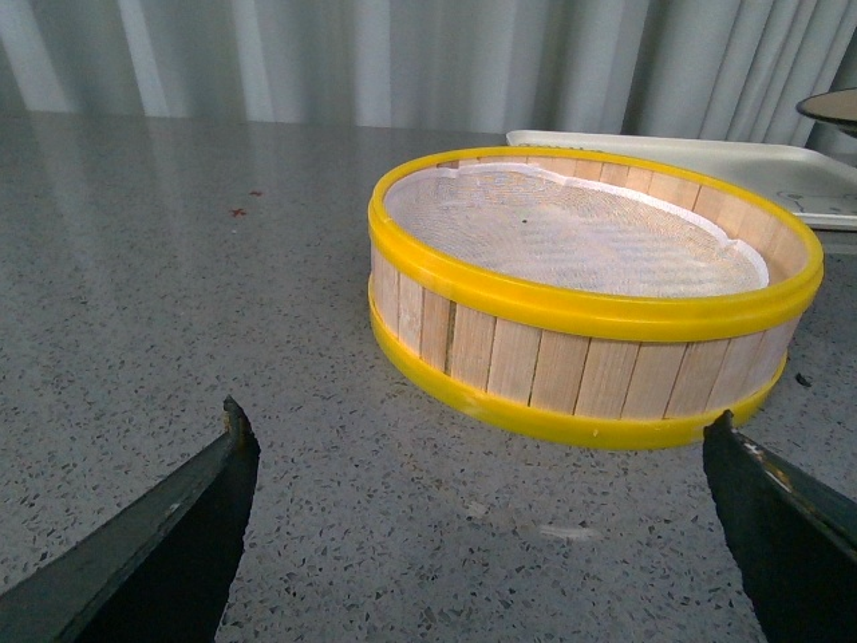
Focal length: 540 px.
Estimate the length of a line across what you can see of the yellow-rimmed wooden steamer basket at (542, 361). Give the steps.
Physical size ≈ 17.4 cm
Edges: (373, 260), (791, 334)
Size in pixels = √((791 - 373)² + (334 - 260)²) = 424 px
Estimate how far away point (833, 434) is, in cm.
22.3
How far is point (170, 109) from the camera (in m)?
0.704
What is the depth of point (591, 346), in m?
0.186
